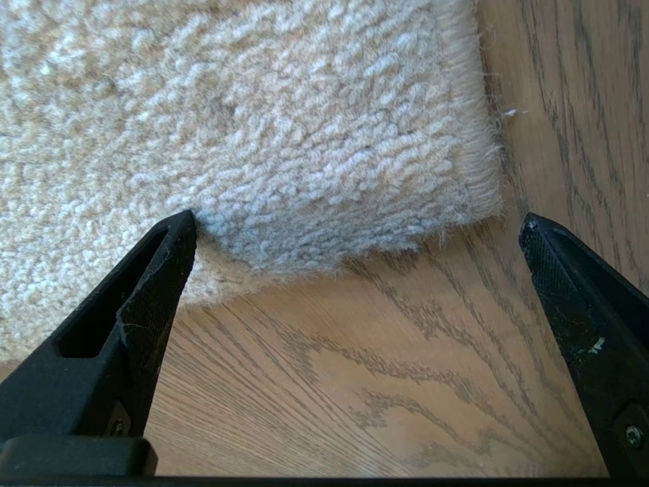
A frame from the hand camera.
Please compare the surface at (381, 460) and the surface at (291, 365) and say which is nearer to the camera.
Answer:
The surface at (291, 365)
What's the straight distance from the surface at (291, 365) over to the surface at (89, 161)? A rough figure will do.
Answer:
Approximately 5 inches
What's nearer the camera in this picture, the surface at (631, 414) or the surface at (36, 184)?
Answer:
The surface at (631, 414)
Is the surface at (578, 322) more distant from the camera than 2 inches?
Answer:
Yep
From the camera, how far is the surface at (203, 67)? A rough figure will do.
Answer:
Approximately 4 inches
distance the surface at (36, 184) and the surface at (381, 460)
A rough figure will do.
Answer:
Approximately 12 inches
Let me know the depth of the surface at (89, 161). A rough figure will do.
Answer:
Approximately 5 inches
